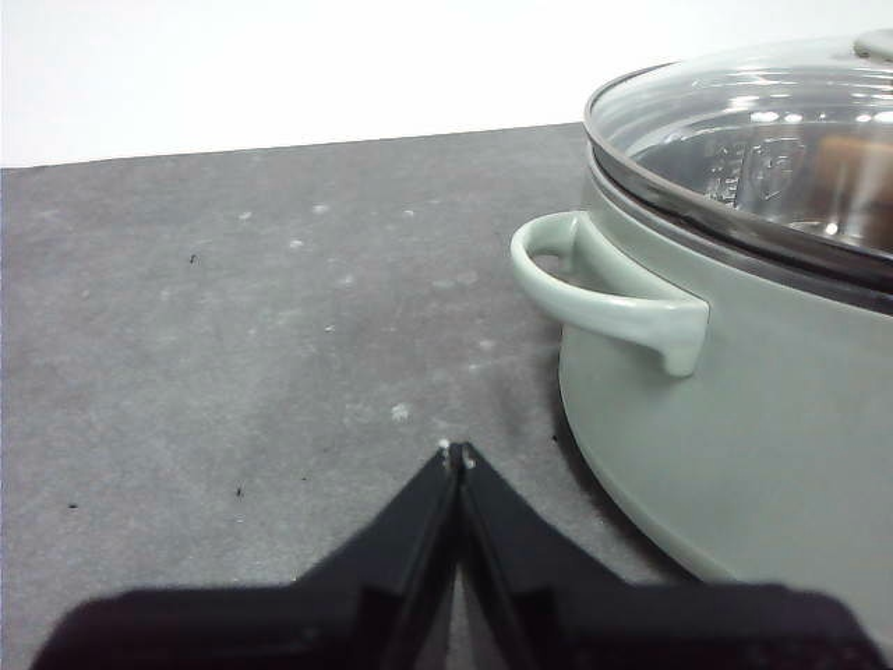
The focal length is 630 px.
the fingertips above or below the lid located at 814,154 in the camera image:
below
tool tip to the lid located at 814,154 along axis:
207 millimetres
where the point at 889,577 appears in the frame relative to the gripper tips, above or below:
below
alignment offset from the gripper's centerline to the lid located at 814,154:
174 millimetres right; 46 millimetres up
